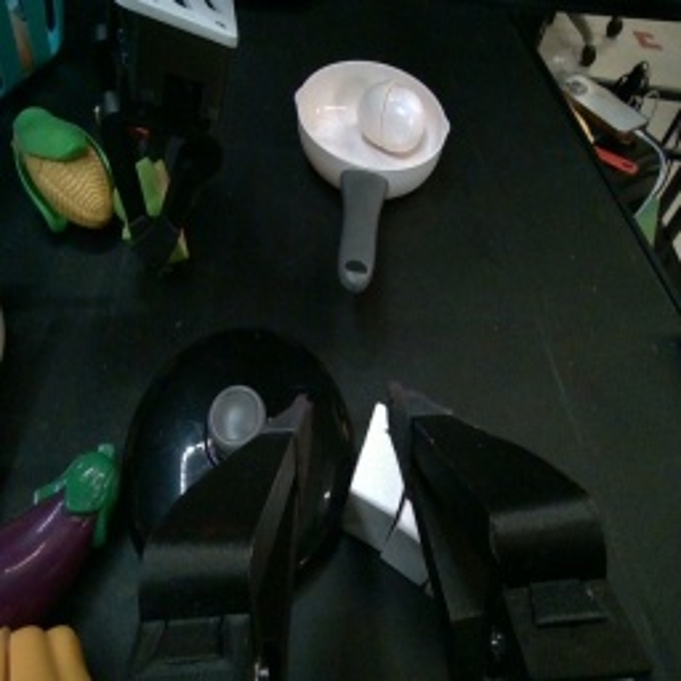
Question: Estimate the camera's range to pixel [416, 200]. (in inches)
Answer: 12.4 in

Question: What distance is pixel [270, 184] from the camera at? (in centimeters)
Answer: 30.7 cm

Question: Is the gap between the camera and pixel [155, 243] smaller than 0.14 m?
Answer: nope

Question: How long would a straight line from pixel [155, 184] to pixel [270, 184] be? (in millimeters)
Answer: 83 mm

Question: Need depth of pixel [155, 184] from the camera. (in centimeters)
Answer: 25.2 cm

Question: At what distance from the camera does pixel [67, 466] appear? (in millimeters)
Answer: 199 mm

